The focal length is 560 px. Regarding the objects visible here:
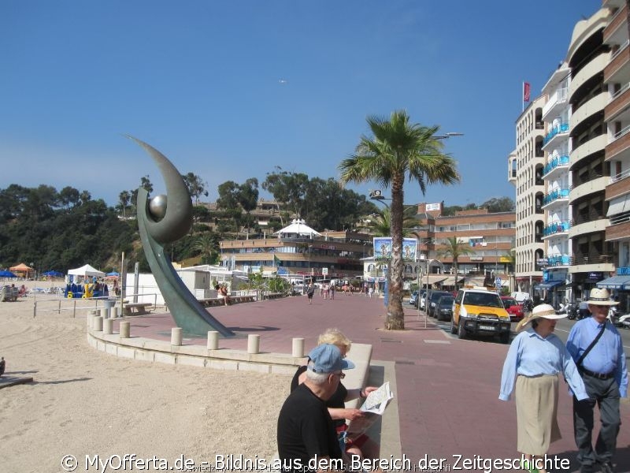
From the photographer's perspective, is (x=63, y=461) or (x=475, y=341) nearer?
(x=63, y=461)

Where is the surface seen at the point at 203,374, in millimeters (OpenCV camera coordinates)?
(-2157, 2675, 10820)

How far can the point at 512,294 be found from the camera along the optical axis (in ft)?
163

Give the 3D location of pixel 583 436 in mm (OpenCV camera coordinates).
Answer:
(2580, 1915, 5363)

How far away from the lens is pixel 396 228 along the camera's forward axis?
2041cm

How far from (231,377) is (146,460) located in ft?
15.1

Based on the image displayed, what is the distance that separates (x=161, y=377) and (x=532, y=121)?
5937 centimetres

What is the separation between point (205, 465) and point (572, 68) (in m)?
48.5

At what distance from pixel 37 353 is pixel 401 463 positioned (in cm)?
1144

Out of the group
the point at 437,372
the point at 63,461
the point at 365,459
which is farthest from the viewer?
the point at 437,372

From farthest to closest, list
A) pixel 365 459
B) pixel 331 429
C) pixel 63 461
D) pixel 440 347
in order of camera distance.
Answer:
pixel 440 347 → pixel 63 461 → pixel 365 459 → pixel 331 429

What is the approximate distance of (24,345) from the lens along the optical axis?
1538cm

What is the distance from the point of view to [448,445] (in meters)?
6.20

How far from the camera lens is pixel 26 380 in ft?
32.6

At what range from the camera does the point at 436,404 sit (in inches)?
329

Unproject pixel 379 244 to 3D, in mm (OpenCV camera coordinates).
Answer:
(4518, 575, 38875)

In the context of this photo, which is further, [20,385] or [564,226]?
[564,226]

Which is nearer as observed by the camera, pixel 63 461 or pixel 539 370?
pixel 539 370

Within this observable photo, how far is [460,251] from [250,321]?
56.4 meters

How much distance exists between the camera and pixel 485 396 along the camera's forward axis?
9.09 m

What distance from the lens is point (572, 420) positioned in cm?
771

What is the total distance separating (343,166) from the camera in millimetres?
21156

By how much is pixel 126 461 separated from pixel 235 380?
14.3 feet
